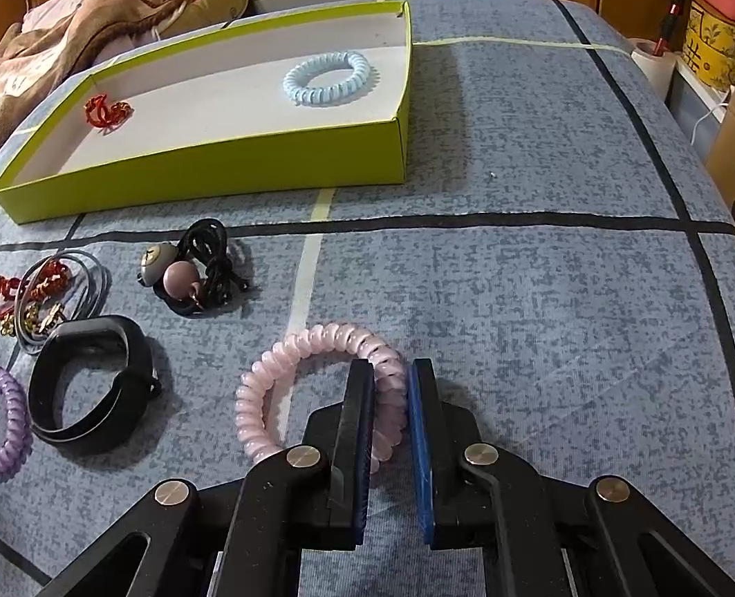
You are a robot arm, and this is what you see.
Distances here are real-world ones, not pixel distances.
The estimated distance from the spot at pixel (648, 226) to the spot at pixel (107, 476) is 0.226 m.
The spot at pixel (581, 61) sits 0.214 m from the camera.
The estimated depth of the spot at pixel (107, 476) from the camera is 0.123 m.
The spot at pixel (648, 226) sits 0.142 m from the camera.
The direct distance between the spot at pixel (238, 90) and the spot at pixel (258, 65) works out to 0.035 m.
As for the spot at pixel (361, 495) and the spot at pixel (258, 65), the farther away is the spot at pixel (258, 65).
Measured in 3D, the distance from the spot at pixel (144, 237) to the spot at pixel (361, 495) is 0.169 m.
